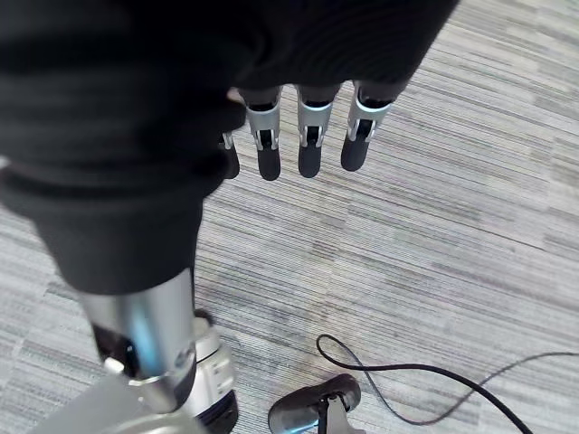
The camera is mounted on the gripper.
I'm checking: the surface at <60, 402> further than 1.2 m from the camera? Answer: no
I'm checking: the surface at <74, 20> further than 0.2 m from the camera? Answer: no
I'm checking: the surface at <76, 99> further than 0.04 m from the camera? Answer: yes
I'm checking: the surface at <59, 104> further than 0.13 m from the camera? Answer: no
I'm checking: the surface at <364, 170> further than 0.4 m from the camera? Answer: yes
